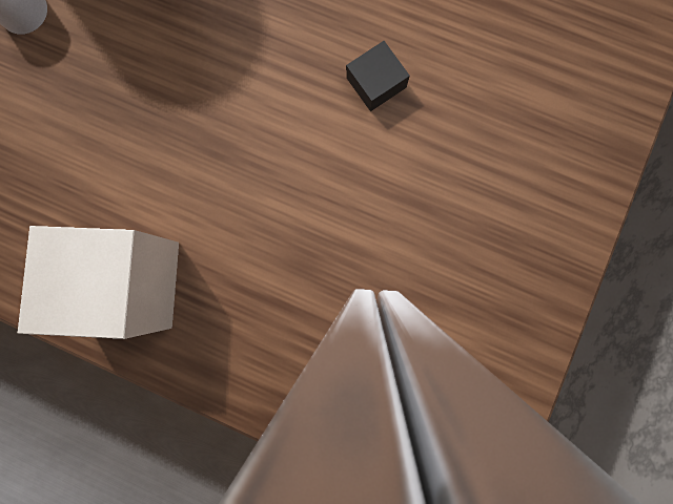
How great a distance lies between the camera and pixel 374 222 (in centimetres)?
17.9

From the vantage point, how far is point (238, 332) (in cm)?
17.6

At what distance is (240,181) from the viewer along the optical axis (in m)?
0.182

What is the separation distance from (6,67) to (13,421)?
0.483 meters

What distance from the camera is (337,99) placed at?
18.4cm

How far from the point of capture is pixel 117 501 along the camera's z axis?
43.5 centimetres

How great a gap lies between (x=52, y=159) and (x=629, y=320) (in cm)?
36.7

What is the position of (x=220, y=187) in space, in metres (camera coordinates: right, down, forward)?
(-0.053, -0.029, 0.182)

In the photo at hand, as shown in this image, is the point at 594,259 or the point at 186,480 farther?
the point at 186,480

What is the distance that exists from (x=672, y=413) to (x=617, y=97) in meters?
0.176

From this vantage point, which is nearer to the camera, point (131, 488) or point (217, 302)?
point (217, 302)

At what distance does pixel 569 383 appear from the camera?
321 mm

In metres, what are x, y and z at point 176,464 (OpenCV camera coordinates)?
(-0.218, 0.289, 0.543)

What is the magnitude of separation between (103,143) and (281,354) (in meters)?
0.128

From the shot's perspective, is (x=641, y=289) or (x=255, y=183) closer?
(x=255, y=183)

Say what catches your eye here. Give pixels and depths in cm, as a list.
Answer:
- cube [97,282]: 14.1 cm
- block [376,76]: 17.4 cm

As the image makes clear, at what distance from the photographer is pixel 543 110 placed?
181 millimetres

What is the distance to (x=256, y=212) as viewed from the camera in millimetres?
181
